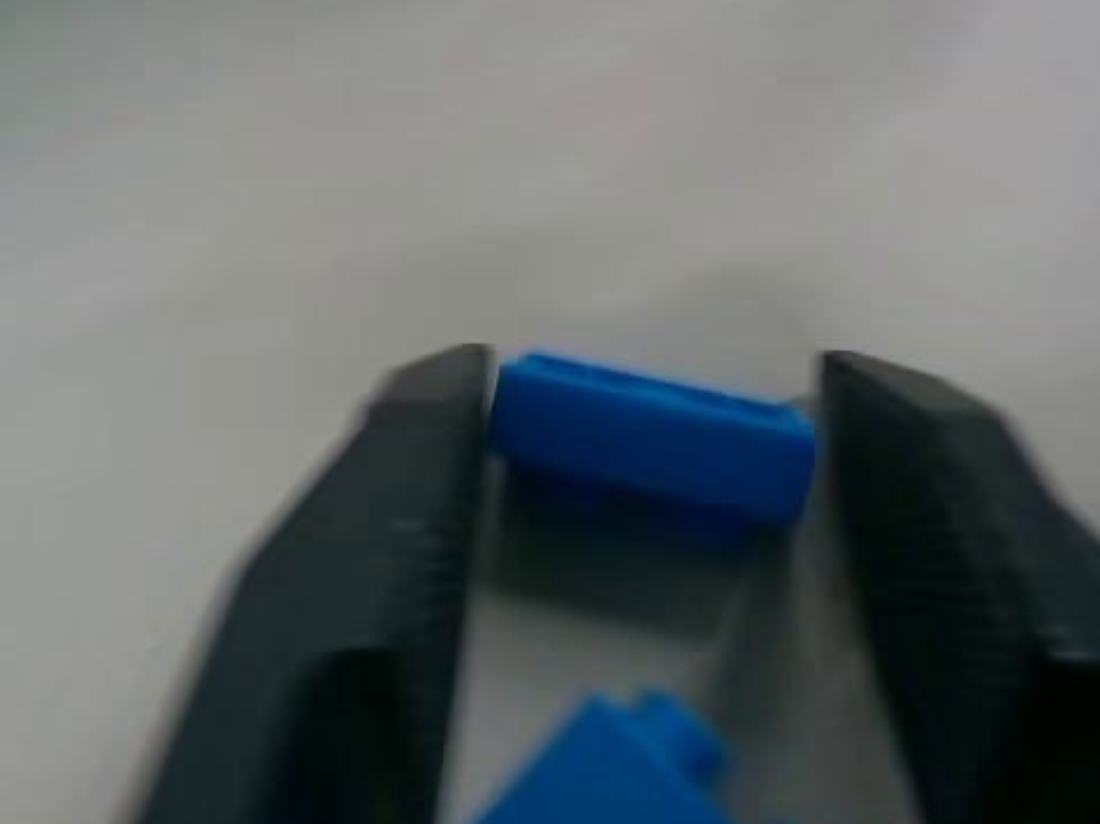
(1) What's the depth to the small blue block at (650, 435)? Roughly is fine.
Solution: 91 mm.
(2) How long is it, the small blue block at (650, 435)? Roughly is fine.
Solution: 33 mm.
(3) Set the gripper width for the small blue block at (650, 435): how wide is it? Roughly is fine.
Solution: 12 mm.
